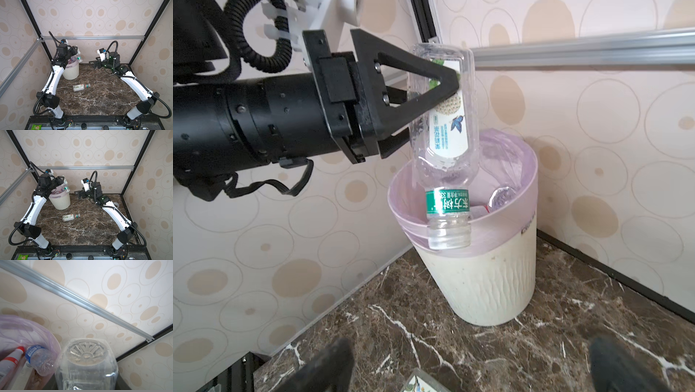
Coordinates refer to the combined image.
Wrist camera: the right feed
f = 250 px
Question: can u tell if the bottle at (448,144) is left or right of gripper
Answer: left

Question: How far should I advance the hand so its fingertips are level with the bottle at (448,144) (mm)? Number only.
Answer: 153

